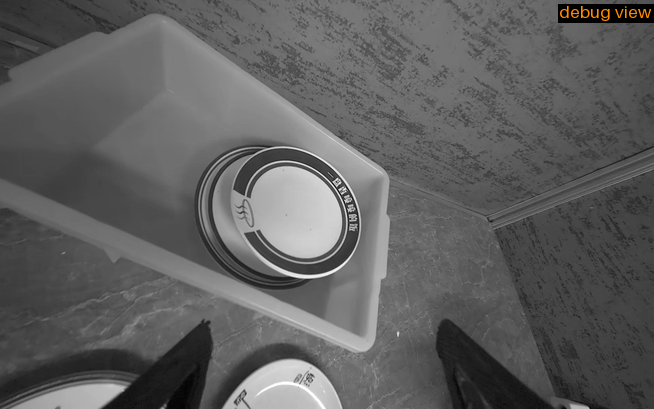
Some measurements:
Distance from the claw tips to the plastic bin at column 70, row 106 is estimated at 29.5 cm.
